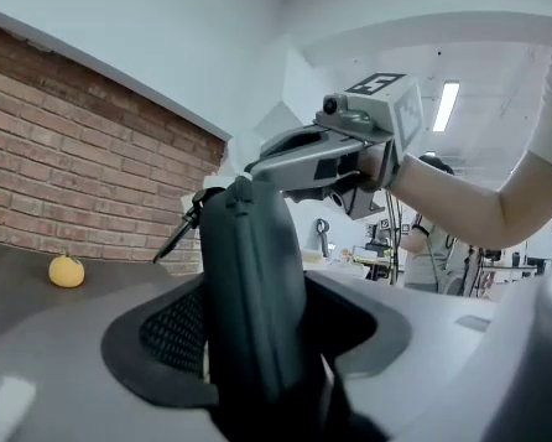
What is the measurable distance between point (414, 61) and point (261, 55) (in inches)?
88.57

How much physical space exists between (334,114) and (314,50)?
4.027 feet

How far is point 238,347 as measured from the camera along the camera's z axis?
0.300ft

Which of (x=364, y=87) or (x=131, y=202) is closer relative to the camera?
(x=364, y=87)

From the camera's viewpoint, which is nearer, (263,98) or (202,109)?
(202,109)

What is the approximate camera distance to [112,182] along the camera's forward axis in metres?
0.540

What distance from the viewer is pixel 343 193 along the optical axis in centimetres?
19.7

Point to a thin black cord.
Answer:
(175,234)

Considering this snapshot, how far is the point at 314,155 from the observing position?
0.465ft

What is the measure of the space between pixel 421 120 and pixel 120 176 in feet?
2.800

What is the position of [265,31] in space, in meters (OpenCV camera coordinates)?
(-0.043, -1.267, 0.863)

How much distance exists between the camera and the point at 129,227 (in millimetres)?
630

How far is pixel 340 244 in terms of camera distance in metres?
3.233

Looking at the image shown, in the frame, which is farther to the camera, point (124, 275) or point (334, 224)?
point (334, 224)

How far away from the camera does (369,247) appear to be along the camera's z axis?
3440 millimetres

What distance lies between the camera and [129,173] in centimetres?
58.7

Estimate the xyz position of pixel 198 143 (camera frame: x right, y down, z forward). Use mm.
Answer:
(-385, -379, 819)

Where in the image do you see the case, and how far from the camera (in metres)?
(254,290), 0.095 metres

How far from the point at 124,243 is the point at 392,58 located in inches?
124.24
